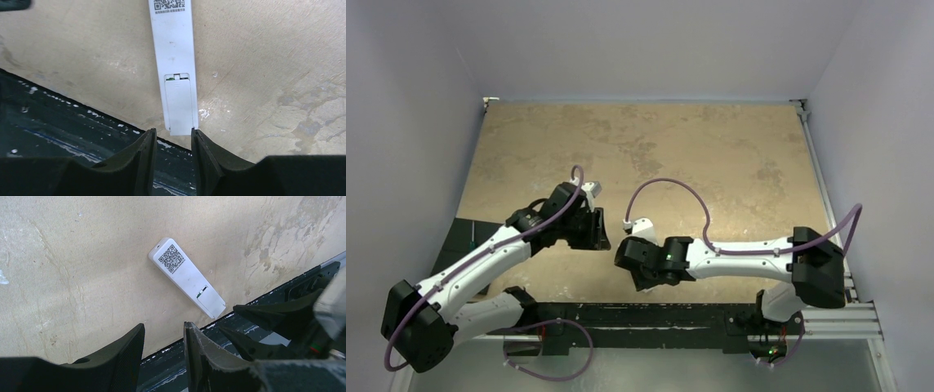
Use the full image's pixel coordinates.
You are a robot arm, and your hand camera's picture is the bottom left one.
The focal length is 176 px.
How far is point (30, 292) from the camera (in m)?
0.180
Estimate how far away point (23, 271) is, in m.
0.172
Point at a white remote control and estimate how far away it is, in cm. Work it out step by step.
Location: (185, 275)
Endpoints: (179, 288), (198, 269)
Apparent size = √((198 - 179)² + (288 - 269)²) = 27 px
Real size ≈ 3.6 cm
Depth = focal length × real size / apparent size = 176 × 3.6 / 27 = 23.5 cm
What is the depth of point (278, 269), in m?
0.357
